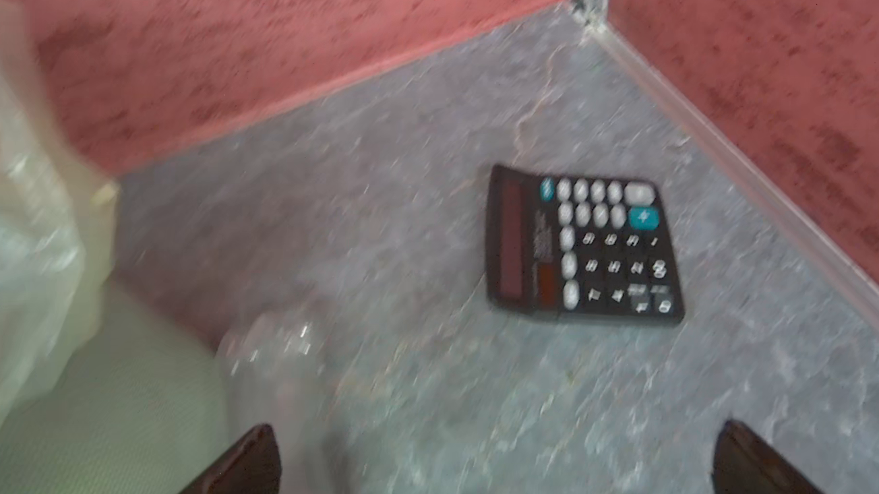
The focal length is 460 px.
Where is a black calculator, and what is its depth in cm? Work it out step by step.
Position in the image: (577, 232)
Edge pixels: (486, 237), (673, 255)
Apparent span = sqrt((673 - 486)**2 + (255 - 237)**2) = 188 px
Real span ~ 14.3 cm
Distance = focal length * real span / apparent span = 460 * 14.3 / 188 = 35.0 cm
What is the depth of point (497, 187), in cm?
36.3
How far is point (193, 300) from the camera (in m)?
0.38
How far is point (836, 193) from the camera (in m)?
0.38
